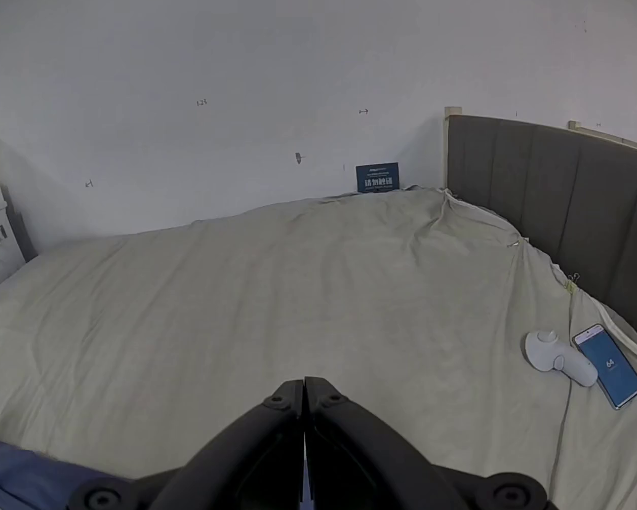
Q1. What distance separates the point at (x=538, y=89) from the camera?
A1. 96.1 cm

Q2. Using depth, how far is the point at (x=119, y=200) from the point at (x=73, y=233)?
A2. 39.1 cm

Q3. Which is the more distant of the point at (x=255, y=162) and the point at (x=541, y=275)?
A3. the point at (x=255, y=162)

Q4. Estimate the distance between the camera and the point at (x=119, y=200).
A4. 108.4 cm

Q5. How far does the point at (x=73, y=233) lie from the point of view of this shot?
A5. 112.7 cm

